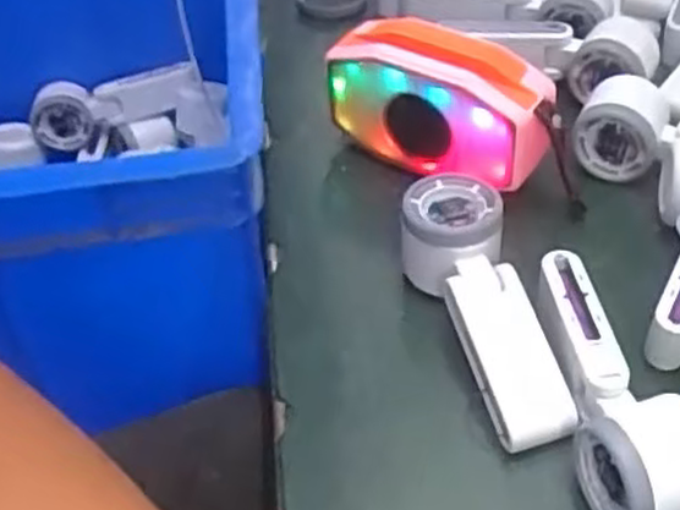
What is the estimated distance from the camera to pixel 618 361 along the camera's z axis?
446 millimetres

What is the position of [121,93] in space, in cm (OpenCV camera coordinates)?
(-21.3, -16.2, 97.3)

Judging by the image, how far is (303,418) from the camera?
0.50 m

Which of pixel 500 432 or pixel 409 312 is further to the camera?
pixel 409 312

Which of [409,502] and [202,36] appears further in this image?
[202,36]

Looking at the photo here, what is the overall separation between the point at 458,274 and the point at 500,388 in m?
0.07

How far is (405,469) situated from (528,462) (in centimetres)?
6.4

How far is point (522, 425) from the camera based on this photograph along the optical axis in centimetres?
45.5

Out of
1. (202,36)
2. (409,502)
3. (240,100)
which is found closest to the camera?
(409,502)

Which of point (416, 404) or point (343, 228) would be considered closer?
point (416, 404)

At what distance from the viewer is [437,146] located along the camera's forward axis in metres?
0.59

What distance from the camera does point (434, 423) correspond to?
0.49 meters

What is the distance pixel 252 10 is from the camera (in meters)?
0.57

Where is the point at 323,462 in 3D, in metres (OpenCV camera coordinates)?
(-0.007, 0.108, 0.482)

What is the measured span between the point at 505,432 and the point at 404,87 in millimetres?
231

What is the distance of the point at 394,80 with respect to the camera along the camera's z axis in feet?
1.89

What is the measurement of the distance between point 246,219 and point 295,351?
0.08 meters

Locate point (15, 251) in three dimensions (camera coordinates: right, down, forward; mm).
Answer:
(-161, -2, 502)

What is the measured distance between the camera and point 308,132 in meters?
0.65

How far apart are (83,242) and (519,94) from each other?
25.9cm

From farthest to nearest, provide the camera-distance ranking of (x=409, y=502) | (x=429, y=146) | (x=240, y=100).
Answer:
(x=429, y=146), (x=240, y=100), (x=409, y=502)

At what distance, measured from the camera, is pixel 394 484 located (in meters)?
0.47

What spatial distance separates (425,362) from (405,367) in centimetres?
1.1
